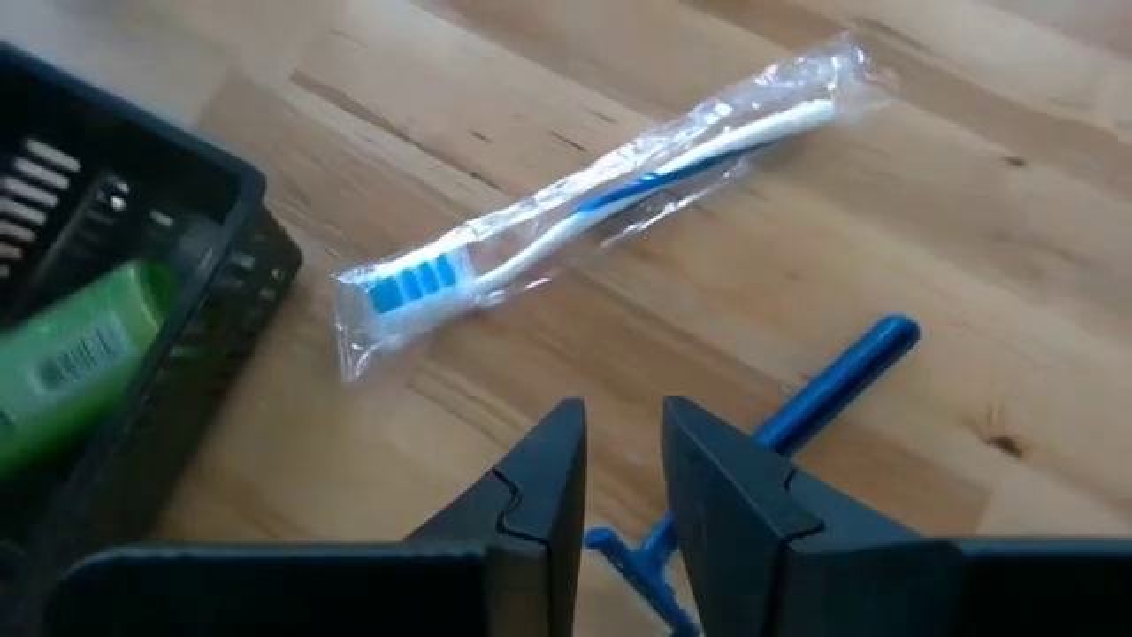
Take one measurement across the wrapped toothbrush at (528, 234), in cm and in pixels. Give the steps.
Actual size ≈ 19.9 cm
Edges: (336, 332), (872, 59)
Size in the image = √((872 - 336)² + (332 - 59)²) = 602 px
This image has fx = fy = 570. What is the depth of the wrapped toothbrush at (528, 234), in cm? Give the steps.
Distance from the camera = focal length · actual size / size in the image = 570 · 19.9 / 602 = 18.8 cm
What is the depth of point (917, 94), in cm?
18.6
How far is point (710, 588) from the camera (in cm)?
7.9
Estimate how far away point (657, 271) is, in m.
0.183
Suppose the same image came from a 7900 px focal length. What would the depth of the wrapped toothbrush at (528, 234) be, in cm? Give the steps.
Distance from the camera = focal length · actual size / size in the image = 7900 · 19.9 / 602 = 261.1 cm
